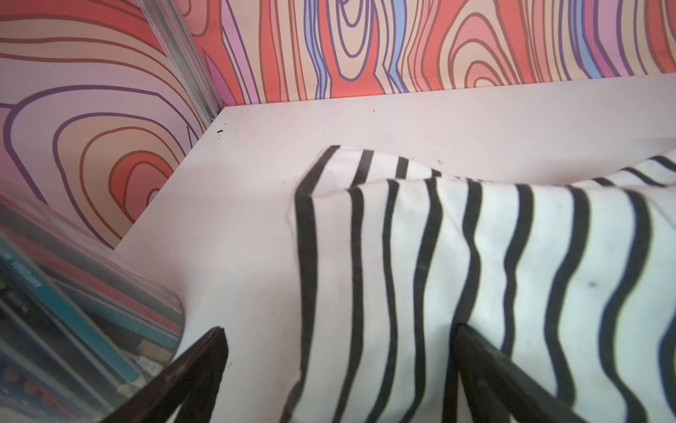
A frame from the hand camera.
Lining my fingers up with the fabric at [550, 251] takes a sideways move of 0.08 m to the right.
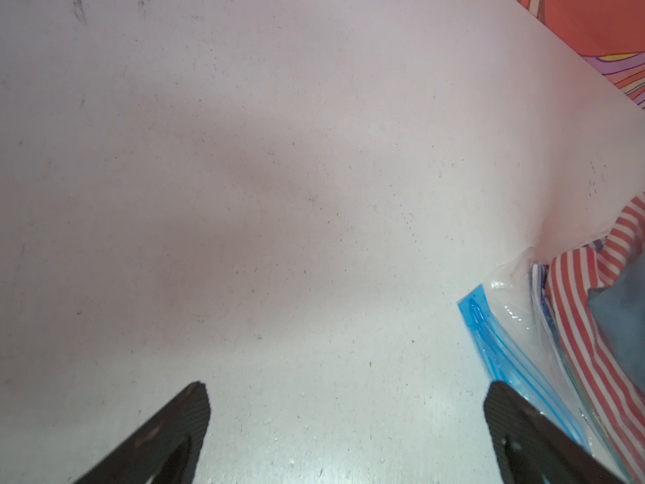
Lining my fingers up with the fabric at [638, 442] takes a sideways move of 0.23 m to the right.
